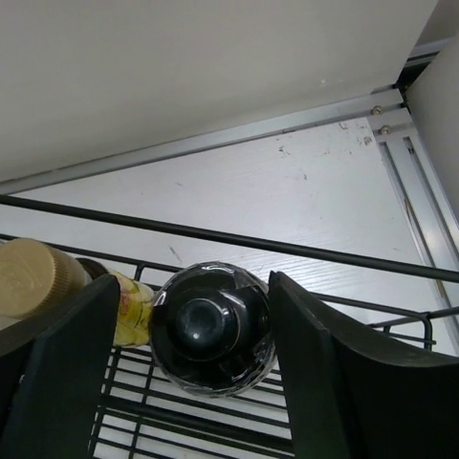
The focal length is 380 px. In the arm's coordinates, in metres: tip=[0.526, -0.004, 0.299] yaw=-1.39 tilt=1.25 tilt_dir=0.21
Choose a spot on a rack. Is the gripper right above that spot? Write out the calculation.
Rack: pixel (171, 413)
Spot straight below the gripper: (196, 287)
Error right in the picture: about -0.012 m
Error up in the picture: about -0.050 m
Picture right, in the arm's axes = (cos(yaw), sin(yaw)) = (cos(-1.39), sin(-1.39)) = (0.180, -0.984)
Picture up, in the arm's axes = (-sin(yaw), cos(yaw)) = (0.984, 0.180)
Move = error right * picture right + error up * picture up = -0.012 * (0.180, -0.984) + (-0.050) * (0.984, 0.180) = (-0.051, 0.003) m
Target = tip + move = (0.526, -0.004) + (-0.051, 0.003) = (0.475, -0.001) m
Length of the move = sqrt((-0.051)^2 + 0.003^2) = 0.051 m
Lined up (within 0.02 m)? 0.051 >= 0.02, so no
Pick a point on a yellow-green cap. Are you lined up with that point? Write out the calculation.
Yellow-green cap: pixel (27, 276)
Spot straight below the gripper: (196, 287)
Error right in the picture: about -0.053 m
Error up in the picture: about -0.004 m
Picture right, in the arm's axes = (cos(yaw), sin(yaw)) = (cos(-1.39), sin(-1.39)) = (0.180, -0.984)
Picture up, in the arm's axes = (-sin(yaw), cos(yaw)) = (0.984, 0.180)
Move = error right * picture right + error up * picture up = -0.053 * (0.180, -0.984) + (-0.004) * (0.984, 0.180) = (-0.013, 0.051) m
Target = tip + move = (0.526, -0.004) + (-0.013, 0.051) = (0.513, 0.047) m
Length of the move = sqrt((-0.013)^2 + 0.051^2) = 0.053 m
Lined up (within 0.02 m)? 0.053 >= 0.02, so no
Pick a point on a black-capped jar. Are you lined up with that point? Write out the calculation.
Black-capped jar: pixel (211, 344)
Spot straight below the gripper: (196, 287)
Error right in the picture: about 0.009 m
Error up in the picture: about -0.025 m
Picture right, in the arm's axes = (cos(yaw), sin(yaw)) = (cos(-1.39), sin(-1.39)) = (0.180, -0.984)
Picture up, in the arm's axes = (-sin(yaw), cos(yaw)) = (0.984, 0.180)
Move = error right * picture right + error up * picture up = 0.009 * (0.180, -0.984) + (-0.025) * (0.984, 0.180) = (-0.023, -0.013) m
Target = tip + move = (0.526, -0.004) + (-0.023, -0.013) = (0.503, -0.017) m
Length of the move = sqrt((-0.023)^2 + (-0.013)^2) = 0.026 m
Lined up (within 0.02 m)? 0.026 >= 0.02, so no
